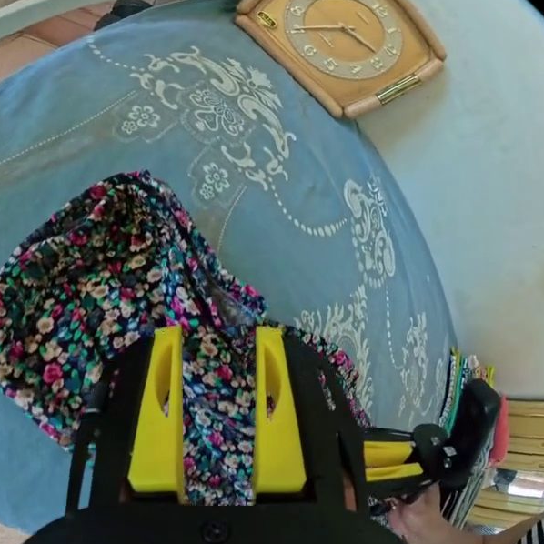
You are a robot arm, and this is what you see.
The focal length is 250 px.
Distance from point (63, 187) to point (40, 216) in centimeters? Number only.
4.6
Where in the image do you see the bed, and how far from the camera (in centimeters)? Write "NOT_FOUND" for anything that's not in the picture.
(48, 149), 22.7 centimetres
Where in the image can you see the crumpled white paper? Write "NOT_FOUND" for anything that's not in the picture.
NOT_FOUND
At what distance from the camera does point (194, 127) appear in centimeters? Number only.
39.3
